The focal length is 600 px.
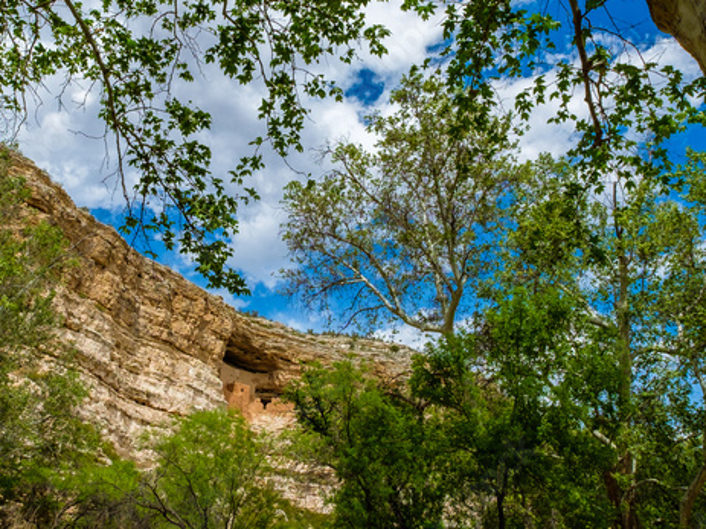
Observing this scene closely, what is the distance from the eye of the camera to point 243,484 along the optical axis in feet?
37.3

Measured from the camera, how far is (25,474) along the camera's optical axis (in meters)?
15.5

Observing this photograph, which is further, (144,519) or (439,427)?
(144,519)

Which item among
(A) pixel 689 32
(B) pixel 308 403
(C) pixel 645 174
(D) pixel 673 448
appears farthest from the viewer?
(D) pixel 673 448

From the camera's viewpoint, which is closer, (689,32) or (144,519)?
(689,32)

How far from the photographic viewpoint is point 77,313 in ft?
76.6

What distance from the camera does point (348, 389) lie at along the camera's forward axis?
1199 centimetres

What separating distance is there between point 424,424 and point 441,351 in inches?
48.6

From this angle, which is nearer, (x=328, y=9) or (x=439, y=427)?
(x=328, y=9)

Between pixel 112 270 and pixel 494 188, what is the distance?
18.2 m

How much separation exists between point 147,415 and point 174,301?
633cm

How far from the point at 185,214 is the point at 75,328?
2052 centimetres

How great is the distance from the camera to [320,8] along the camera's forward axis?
5.76 metres

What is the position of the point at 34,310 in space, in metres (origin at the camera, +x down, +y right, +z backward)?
(1.29, -9.13, -16.79)

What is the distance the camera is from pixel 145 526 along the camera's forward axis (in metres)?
15.7

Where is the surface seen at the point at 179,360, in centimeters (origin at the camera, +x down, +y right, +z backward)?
(449, -823, -2793)

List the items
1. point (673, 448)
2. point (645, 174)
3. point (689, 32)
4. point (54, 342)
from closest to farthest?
point (689, 32)
point (645, 174)
point (673, 448)
point (54, 342)

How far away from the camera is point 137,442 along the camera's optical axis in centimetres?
2187

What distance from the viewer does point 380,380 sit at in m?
13.8

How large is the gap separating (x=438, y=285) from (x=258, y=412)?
18707mm

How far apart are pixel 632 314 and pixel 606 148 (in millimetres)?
12021

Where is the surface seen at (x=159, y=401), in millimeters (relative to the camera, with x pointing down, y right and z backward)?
(5799, -8277, -25218)

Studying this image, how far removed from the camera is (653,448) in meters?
14.4
